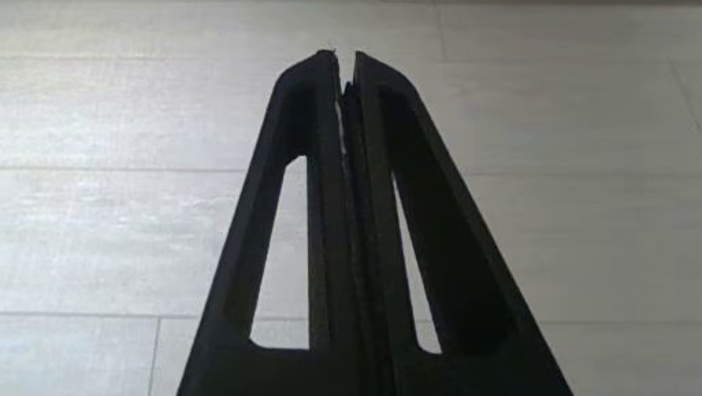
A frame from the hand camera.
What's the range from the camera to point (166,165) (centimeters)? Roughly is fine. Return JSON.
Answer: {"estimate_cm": 101}
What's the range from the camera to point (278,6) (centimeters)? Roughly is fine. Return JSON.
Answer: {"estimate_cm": 122}
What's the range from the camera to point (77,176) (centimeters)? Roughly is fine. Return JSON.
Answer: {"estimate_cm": 99}
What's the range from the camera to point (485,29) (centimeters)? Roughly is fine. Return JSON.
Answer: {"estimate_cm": 121}
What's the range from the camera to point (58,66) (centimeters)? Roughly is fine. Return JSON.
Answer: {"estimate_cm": 111}
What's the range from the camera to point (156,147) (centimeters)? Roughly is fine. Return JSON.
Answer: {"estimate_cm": 103}
